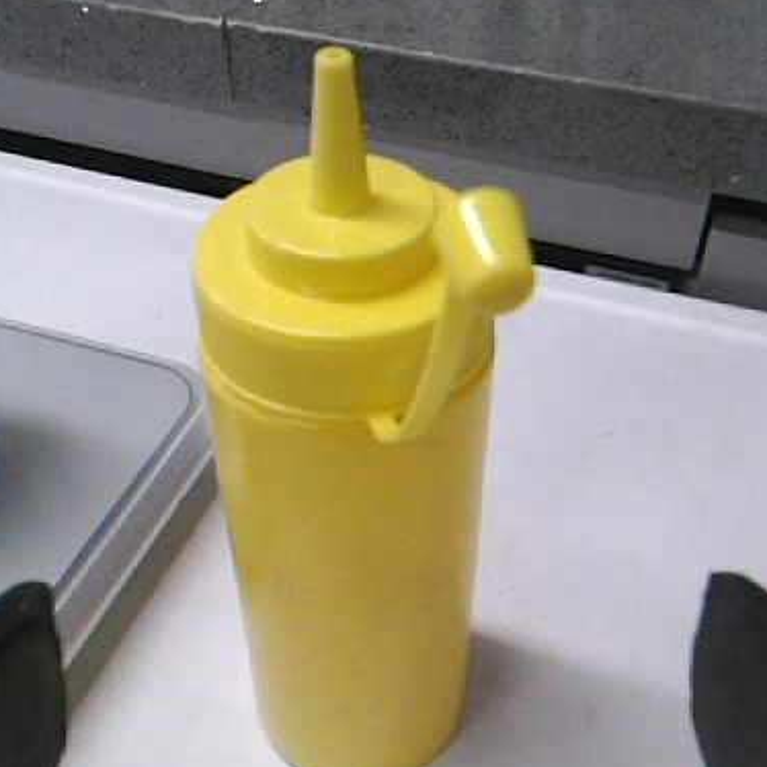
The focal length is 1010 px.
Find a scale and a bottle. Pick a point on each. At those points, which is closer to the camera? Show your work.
Scale: at (99, 482), depth ≈ 32.3 cm
Bottle: at (353, 279), depth ≈ 18.2 cm
Compare the depths: 18.2 < 32.3
Answer: bottle
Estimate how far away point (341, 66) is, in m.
0.17
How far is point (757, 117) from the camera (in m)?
0.39
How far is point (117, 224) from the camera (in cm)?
50.8
